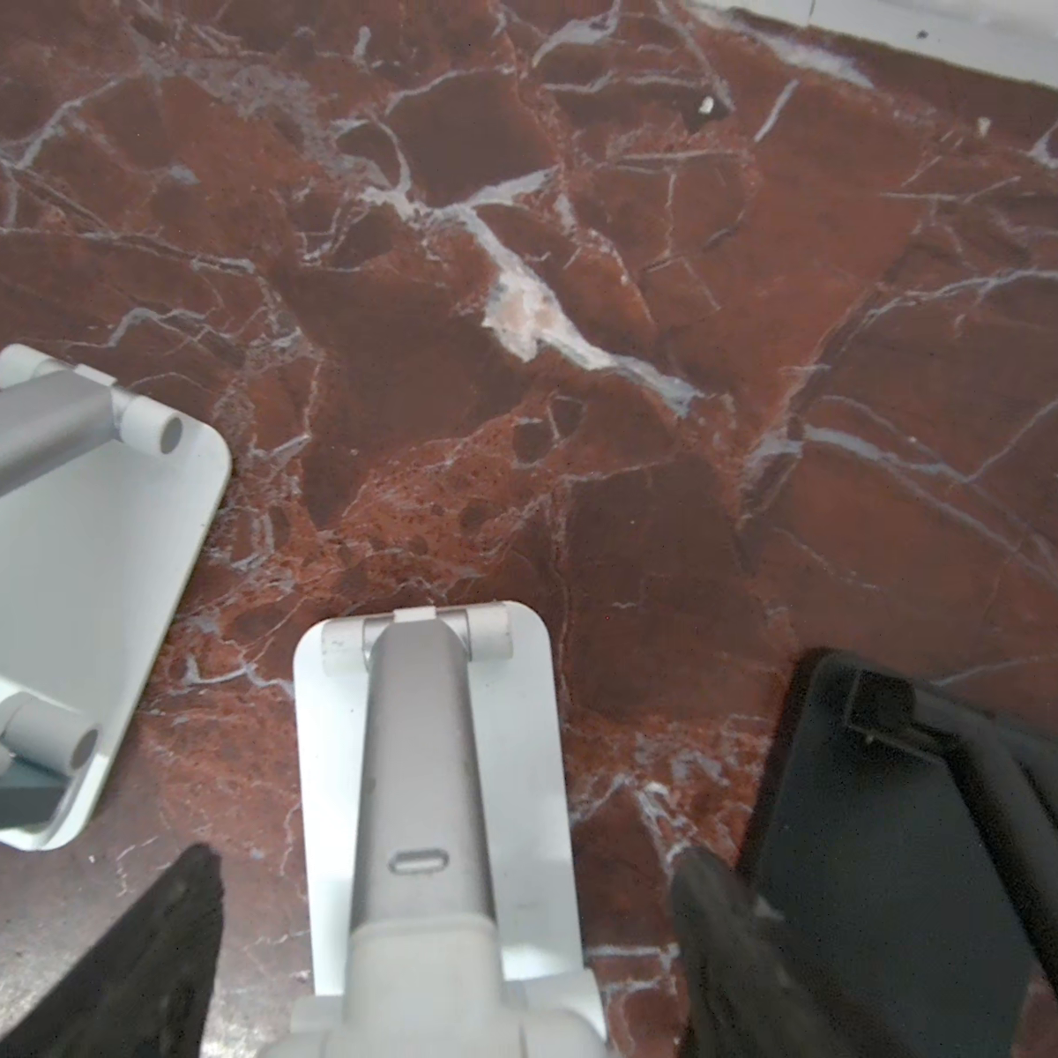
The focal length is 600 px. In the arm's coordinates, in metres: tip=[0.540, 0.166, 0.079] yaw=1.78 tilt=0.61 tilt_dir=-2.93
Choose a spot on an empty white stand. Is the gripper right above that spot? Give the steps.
Empty white stand: pixel (441, 732)
Spot straight below the gripper: (446, 873)
Error right in the image ≈ -0.001 m
Error up in the image ≈ 0.018 m
Image right, in the arm's axes = (cos(yaw), sin(yaw)) = (cos(1.78), sin(1.78)) = (-0.208, 0.978)
Image up, in the arm's axes = (-sin(yaw), cos(yaw)) = (-0.978, -0.208)
Move = error right × image right + error up × image up = -0.001 × (-0.208, 0.978) + 0.018 × (-0.978, -0.208) = (-0.017, -0.005) m
Target = tip + move = (0.540, 0.166) + (-0.017, -0.005) = (0.523, 0.161) m
Length of the move = √((-0.017)² + (-0.005)²) = 0.018 m
Lined up (within 0.02 m)? 0.018 < 0.02, so yes
